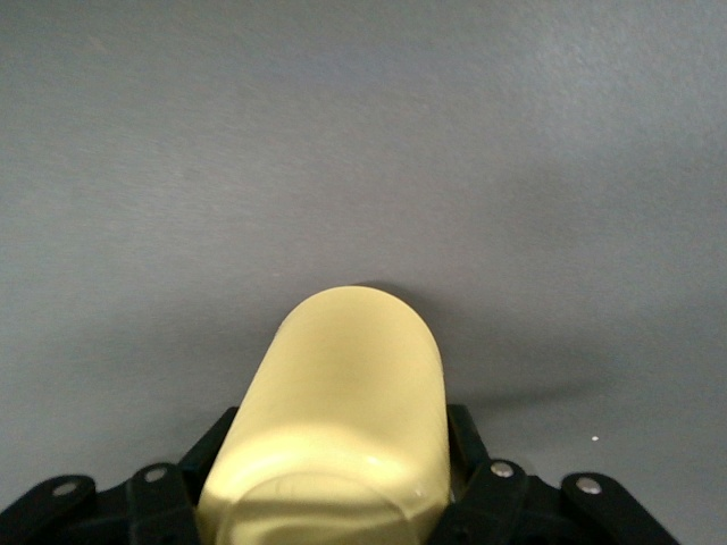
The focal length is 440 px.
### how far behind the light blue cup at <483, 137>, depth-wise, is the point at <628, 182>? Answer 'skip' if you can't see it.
skip

